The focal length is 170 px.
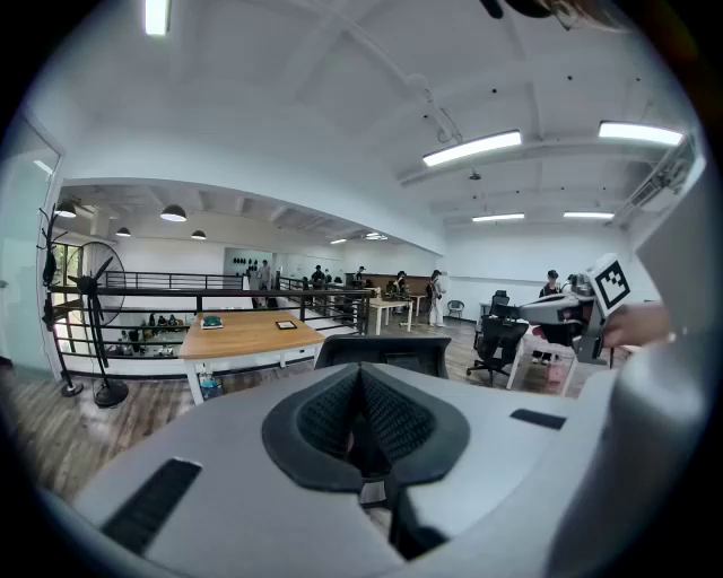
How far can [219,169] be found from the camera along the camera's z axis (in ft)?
4.379

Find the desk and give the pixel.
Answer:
[243, 334]
